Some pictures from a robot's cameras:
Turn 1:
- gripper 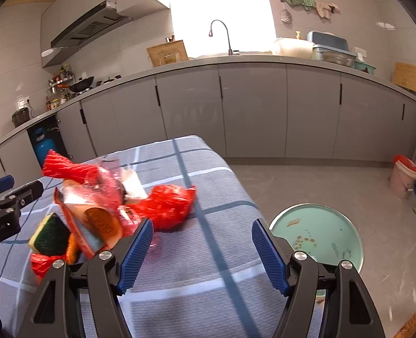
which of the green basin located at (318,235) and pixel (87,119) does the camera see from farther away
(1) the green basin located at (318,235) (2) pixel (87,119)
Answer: 2
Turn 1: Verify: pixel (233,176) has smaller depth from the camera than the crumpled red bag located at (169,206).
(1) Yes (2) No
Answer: 2
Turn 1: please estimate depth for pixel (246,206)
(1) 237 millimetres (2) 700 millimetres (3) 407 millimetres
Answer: 1
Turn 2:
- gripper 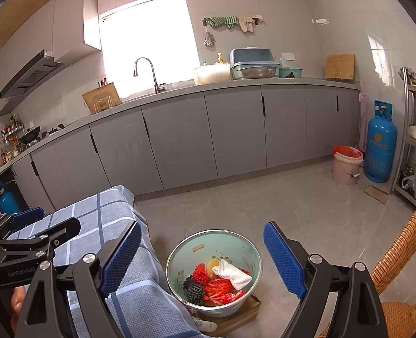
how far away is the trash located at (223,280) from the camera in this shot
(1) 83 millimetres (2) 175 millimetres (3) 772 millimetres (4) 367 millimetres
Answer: 4
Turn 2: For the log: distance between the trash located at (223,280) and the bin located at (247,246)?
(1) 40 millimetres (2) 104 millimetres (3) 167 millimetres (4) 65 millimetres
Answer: 2
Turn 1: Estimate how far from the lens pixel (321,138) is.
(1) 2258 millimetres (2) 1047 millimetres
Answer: 2
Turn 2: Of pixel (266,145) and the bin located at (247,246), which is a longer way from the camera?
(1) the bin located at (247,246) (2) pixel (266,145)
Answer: 2
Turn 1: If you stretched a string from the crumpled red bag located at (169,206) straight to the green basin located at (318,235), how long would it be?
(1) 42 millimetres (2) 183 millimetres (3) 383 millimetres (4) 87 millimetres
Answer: 3
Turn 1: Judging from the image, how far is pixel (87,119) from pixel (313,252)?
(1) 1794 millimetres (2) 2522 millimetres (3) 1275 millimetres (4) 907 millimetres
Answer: 1
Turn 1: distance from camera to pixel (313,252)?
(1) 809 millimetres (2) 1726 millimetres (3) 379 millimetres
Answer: 3
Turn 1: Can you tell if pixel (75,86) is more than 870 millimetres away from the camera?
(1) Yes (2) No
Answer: 1
